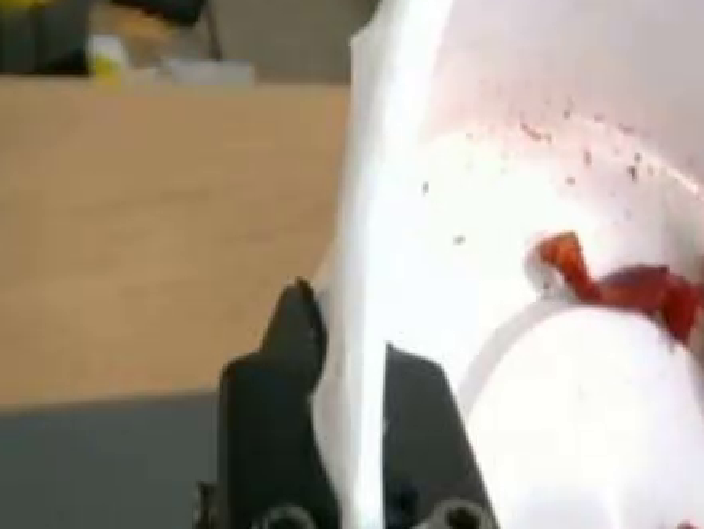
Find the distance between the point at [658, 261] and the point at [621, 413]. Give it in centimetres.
4.1 cm
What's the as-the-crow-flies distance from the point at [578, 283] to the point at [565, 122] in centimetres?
3.5 cm
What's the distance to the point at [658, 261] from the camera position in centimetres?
23.7 cm
